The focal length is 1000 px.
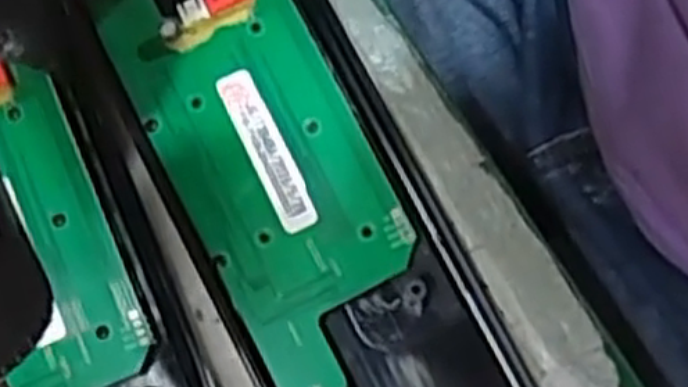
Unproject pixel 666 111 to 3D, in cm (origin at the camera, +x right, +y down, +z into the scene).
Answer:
(12.9, -3.3, 39.2)

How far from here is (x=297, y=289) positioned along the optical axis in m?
0.277

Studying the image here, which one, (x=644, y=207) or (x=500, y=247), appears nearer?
(x=500, y=247)

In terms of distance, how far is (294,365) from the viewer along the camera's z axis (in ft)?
0.898

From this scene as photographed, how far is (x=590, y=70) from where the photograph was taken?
1.428 feet

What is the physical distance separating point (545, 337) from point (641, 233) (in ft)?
0.569

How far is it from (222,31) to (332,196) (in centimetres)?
5.8

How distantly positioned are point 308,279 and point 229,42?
0.072 metres

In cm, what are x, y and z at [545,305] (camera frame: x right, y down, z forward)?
(5.9, 3.3, 28.9)

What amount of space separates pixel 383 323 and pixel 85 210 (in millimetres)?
91

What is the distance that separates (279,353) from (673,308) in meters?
0.226

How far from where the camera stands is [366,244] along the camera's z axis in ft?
0.913

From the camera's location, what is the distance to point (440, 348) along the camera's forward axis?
0.930ft

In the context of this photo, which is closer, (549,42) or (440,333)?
(440,333)

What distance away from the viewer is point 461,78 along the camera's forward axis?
18.01 inches

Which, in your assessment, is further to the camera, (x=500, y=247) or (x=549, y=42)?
(x=549, y=42)

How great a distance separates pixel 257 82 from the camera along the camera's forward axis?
288mm

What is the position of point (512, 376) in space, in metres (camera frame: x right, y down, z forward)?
(0.048, 0.052, 0.281)

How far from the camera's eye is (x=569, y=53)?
0.453 metres

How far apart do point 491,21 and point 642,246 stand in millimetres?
123

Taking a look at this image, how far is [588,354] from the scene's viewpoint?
28.7 cm
